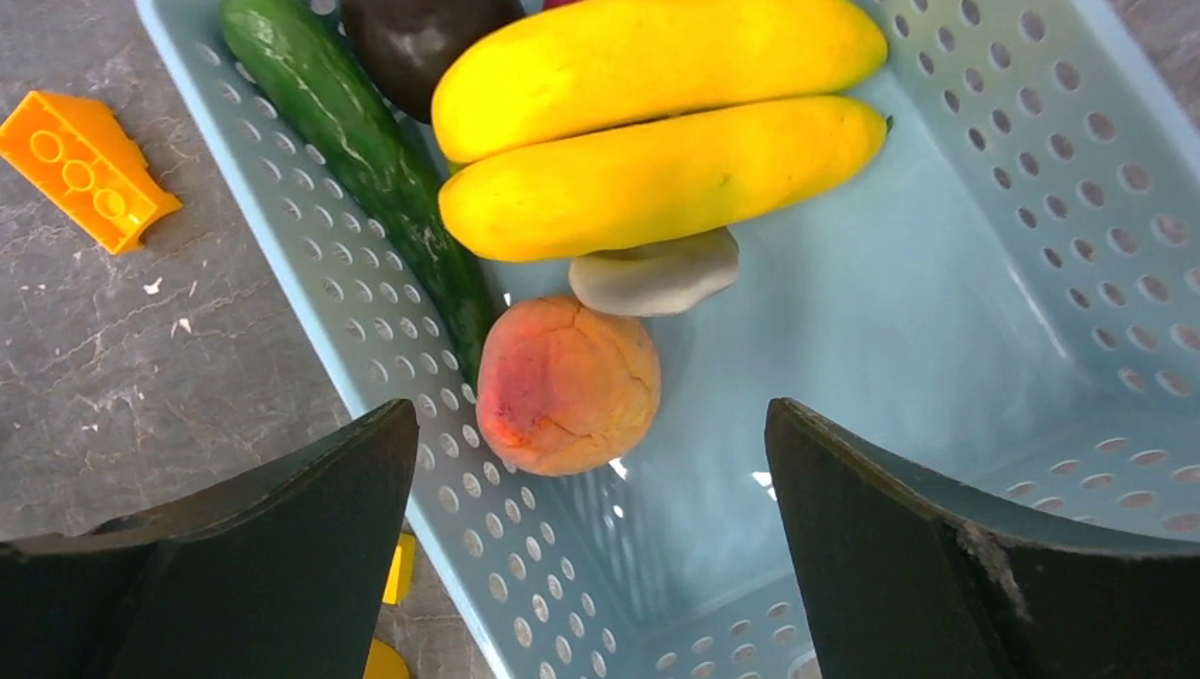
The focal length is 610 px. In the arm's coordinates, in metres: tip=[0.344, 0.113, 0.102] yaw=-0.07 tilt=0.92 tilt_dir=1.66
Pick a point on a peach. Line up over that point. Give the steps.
Peach: pixel (568, 371)
Going straight down, the gripper lands at: (616, 398)
Gap right in the image: about -0.014 m
Gap up in the image: about 0.008 m
Image right, in the arm's axes = (cos(yaw), sin(yaw)) = (cos(-0.07), sin(-0.07)) = (0.998, -0.070)
Image up, in the arm's axes = (-sin(yaw), cos(yaw)) = (0.070, 0.998)
Move = gap right * image right + gap up * image up = -0.014 * (0.998, -0.070) + 0.008 * (0.070, 0.998) = (-0.013, 0.009) m
Target = tip + move = (0.344, 0.113) + (-0.013, 0.009) = (0.331, 0.122) m
Length of the move = sqrt((-0.013)^2 + 0.009^2) = 0.016 m
Lined up before the move (within 0.02 m)? 0.016 < 0.02, so yes
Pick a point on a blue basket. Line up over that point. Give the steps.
Blue basket: pixel (960, 303)
Going straight down, the gripper lands at: (616, 398)
Gap right in the image: about 0.116 m
Gap up in the image: about 0.031 m
Image right, in the arm's axes = (cos(yaw), sin(yaw)) = (cos(-0.07), sin(-0.07)) = (0.998, -0.070)
Image up, in the arm's axes = (-sin(yaw), cos(yaw)) = (0.070, 0.998)
Move = gap right * image right + gap up * image up = 0.116 * (0.998, -0.070) + 0.031 * (0.070, 0.998) = (0.118, 0.023) m
Target = tip + move = (0.344, 0.113) + (0.118, 0.023) = (0.462, 0.136) m
Length of the move = sqrt(0.118^2 + 0.023^2) = 0.120 m
Lined up before the move (within 0.02 m)? 0.120 >= 0.02, so no
